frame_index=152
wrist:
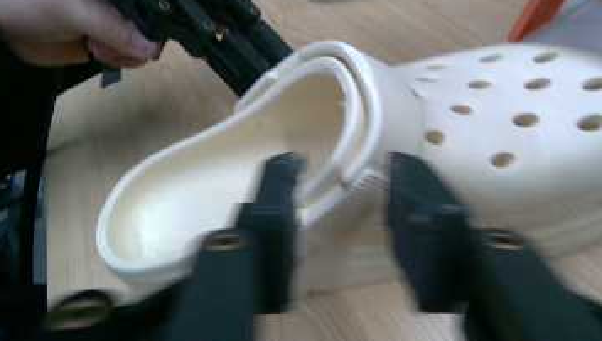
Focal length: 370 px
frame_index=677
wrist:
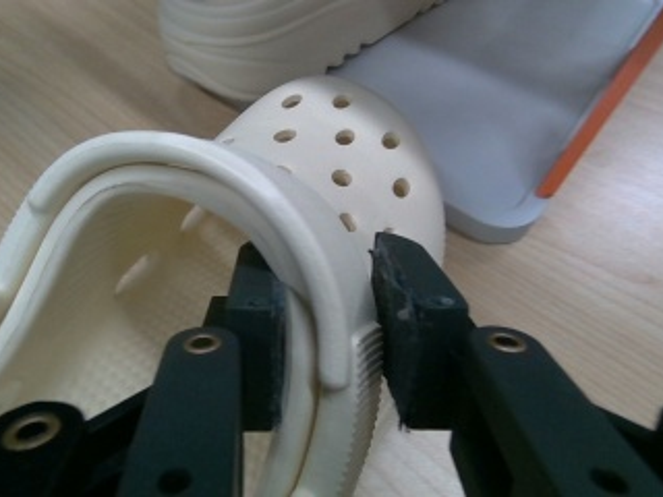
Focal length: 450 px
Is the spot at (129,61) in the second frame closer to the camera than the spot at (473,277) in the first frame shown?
nope

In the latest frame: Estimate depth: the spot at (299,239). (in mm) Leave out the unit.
84

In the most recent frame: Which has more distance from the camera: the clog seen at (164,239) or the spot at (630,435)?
clog seen at (164,239)

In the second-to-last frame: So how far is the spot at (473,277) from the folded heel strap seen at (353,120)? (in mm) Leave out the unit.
63

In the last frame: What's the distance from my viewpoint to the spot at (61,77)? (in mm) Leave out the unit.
265

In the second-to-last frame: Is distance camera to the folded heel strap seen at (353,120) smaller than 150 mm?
yep

